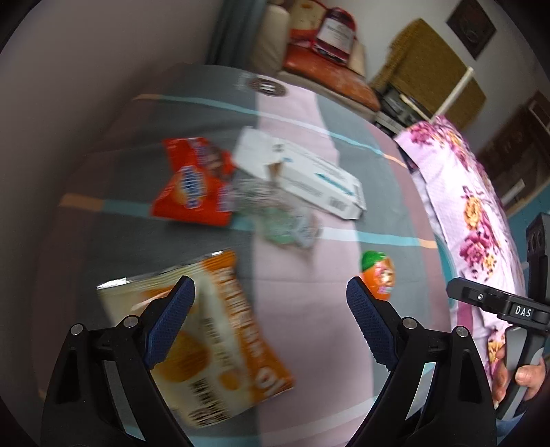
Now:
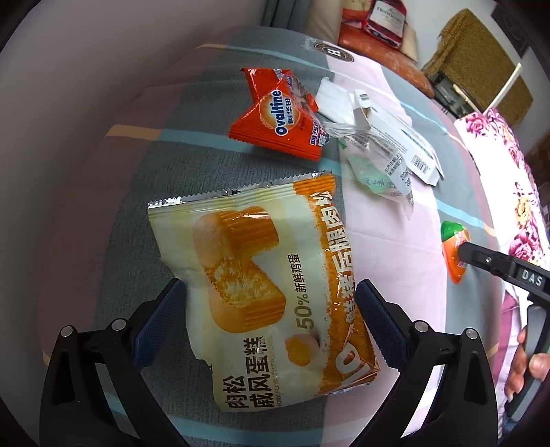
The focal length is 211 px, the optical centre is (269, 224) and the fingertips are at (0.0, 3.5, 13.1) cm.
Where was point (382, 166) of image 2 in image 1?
[284, 224]
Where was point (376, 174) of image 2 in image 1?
[281, 230]
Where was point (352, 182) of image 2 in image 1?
[263, 236]
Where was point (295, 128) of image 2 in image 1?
[205, 199]
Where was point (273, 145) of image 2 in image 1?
[187, 218]
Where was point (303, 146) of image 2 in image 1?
[213, 214]
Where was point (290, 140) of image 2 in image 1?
[201, 211]
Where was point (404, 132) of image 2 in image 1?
[321, 176]
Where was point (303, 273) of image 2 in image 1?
[216, 330]
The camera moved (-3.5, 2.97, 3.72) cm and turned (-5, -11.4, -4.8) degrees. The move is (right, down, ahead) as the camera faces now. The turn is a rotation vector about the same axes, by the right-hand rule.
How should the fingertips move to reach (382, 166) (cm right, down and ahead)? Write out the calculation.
Same point in image 1: (284, 224)
Lens distortion: too large to triangulate
Estimated depth ~ 13.7 cm
Right of the camera ~ 8.4 cm
Down from the camera ~ -4.3 cm
Offset = (right, down, depth) - fingertips = (8.4, -4.3, 13.7) - (0.0, 3.5, 13.1) = (8.4, -7.8, 0.6) cm
Is that point where the fingertips would close? no
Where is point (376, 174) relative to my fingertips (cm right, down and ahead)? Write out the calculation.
Same point in image 1: (281, 230)
Lens distortion: too large to triangulate
Estimated depth ~ 14.2 cm
Right of the camera ~ 8.1 cm
Down from the camera ~ -3.7 cm
Offset = (right, down, depth) - fingertips = (8.1, -3.7, 14.2) - (0.0, 3.5, 13.1) = (8.1, -7.2, 1.1) cm
Is that point where the fingertips would close? no
